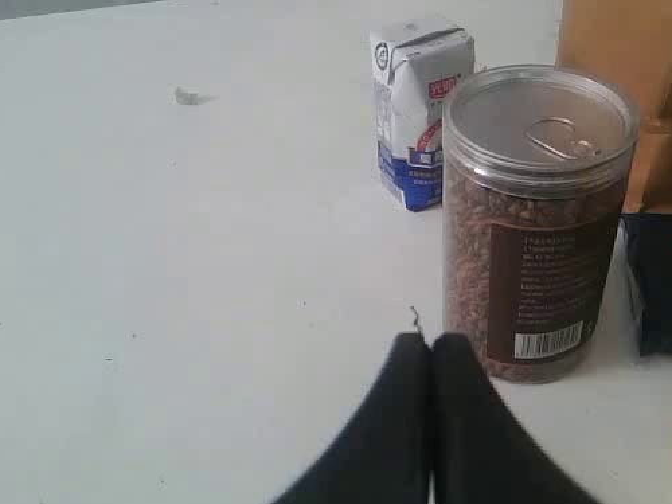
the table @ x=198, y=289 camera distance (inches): 13.8
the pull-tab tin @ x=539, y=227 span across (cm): 6.7
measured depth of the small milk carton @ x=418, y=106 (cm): 35.2
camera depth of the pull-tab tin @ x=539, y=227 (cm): 24.0
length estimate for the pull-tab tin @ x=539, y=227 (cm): 13.8
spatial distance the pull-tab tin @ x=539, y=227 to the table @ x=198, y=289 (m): 0.198
